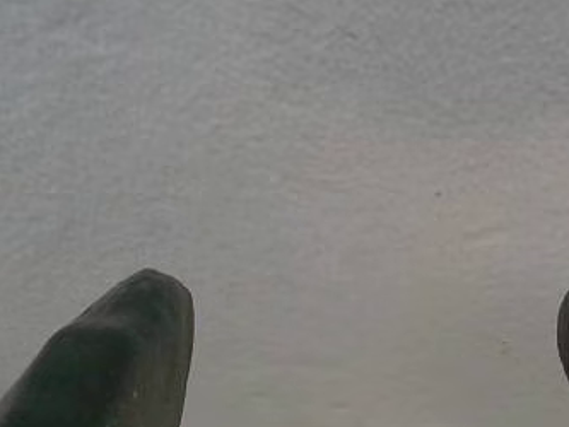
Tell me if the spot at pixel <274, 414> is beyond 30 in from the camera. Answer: nope
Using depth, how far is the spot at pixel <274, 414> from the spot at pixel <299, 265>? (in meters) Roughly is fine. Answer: 0.10 m
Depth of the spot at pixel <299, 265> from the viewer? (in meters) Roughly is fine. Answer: 0.25 m
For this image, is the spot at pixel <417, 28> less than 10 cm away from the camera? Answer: nope
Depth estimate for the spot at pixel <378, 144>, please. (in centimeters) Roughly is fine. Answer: 21 cm
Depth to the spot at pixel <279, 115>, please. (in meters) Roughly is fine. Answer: 0.21 m
